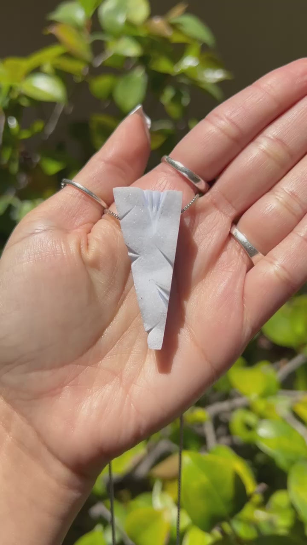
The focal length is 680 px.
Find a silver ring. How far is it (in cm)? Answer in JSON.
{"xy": [187, 173], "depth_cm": 24.2}
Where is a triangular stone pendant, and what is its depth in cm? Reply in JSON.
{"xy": [151, 250], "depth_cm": 22.8}
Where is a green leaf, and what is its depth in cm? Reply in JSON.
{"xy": [210, 489], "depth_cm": 22.0}
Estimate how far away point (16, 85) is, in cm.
26.4
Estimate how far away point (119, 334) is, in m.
0.229
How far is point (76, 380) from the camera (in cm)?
22.4
